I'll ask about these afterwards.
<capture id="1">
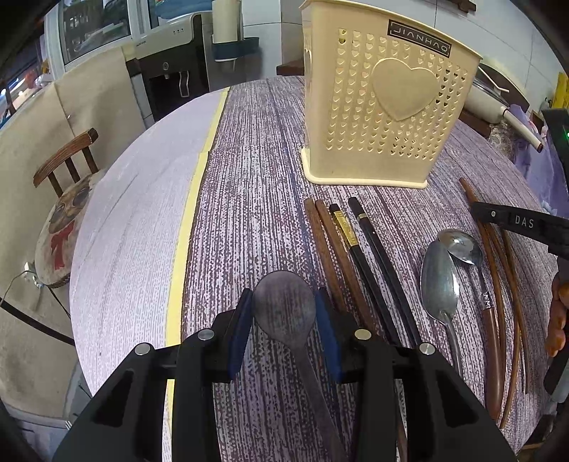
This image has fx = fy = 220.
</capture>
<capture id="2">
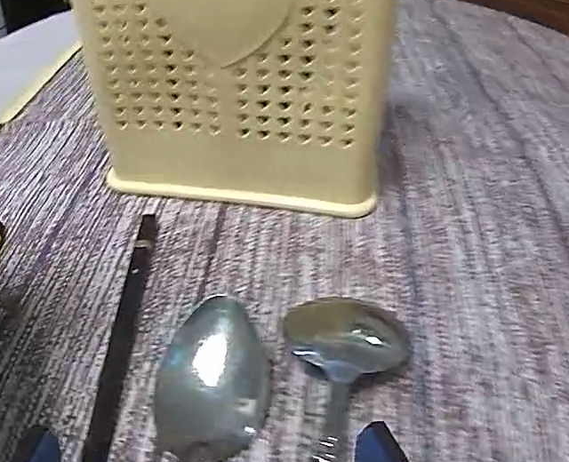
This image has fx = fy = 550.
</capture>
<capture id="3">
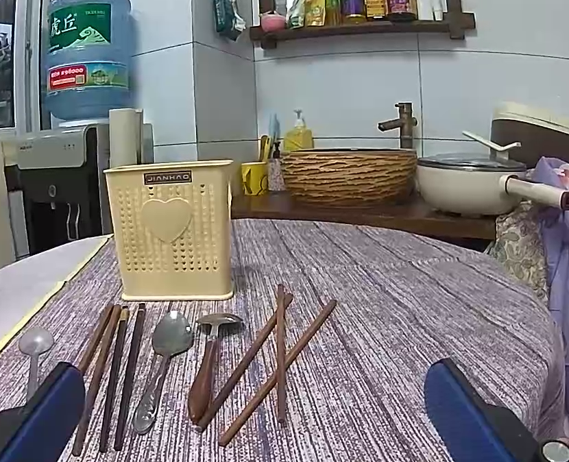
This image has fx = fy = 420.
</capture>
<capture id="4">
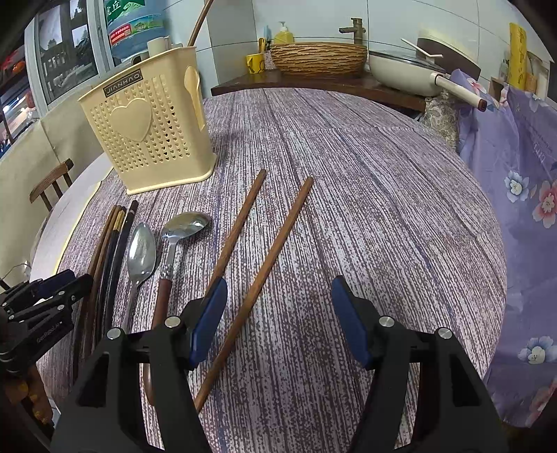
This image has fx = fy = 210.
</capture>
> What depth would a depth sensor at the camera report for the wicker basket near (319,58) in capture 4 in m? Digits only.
0.528
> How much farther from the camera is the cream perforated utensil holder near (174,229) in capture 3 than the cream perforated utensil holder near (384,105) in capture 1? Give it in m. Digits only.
0.327
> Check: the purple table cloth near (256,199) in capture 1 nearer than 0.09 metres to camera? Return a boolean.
False
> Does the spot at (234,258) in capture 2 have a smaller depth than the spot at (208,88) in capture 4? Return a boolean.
True
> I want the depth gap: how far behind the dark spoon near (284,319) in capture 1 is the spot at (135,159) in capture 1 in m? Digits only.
0.117
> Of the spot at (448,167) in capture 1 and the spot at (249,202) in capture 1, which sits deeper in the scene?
spot at (448,167) in capture 1
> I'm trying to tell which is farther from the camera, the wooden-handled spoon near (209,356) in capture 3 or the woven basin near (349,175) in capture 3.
woven basin
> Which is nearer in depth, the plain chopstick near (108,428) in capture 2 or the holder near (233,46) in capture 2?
plain chopstick
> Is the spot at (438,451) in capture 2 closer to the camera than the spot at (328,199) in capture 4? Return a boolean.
True
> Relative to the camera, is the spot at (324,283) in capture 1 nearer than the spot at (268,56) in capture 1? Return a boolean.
True
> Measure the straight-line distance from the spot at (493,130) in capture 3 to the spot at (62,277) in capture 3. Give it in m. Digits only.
1.129
